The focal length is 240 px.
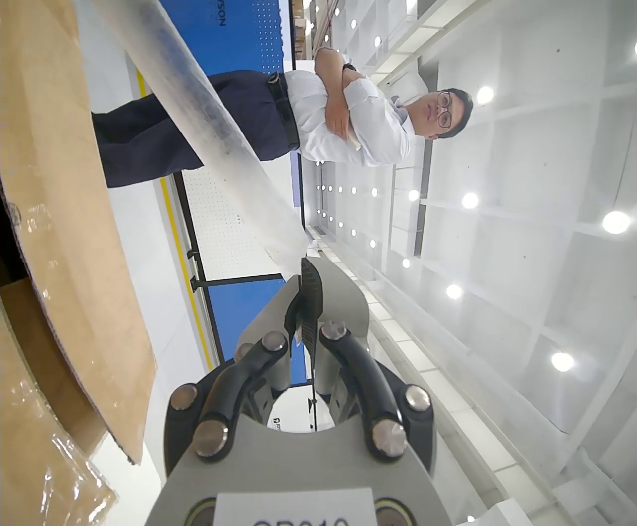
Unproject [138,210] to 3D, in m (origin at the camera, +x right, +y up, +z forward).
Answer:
(-1.100, 0.344, 1.505)

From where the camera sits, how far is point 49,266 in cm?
12.4

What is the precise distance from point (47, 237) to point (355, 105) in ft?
2.689

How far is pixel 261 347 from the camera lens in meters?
0.081

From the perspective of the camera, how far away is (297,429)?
299.9 centimetres

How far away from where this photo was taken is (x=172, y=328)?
1859 mm

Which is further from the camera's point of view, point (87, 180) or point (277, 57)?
point (277, 57)

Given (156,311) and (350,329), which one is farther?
(156,311)

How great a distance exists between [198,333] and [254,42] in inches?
94.59

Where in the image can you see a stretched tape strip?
[214, 124]

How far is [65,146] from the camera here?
0.486 feet

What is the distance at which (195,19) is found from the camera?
1364 millimetres

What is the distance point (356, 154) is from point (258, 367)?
2.866 ft

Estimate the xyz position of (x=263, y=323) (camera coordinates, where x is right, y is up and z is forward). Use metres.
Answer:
(-0.018, -0.023, 0.093)

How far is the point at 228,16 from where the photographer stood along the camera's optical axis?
1383 millimetres

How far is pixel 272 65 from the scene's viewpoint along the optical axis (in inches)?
59.64

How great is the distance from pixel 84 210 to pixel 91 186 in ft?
0.080

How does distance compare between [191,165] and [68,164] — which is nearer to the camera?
[68,164]
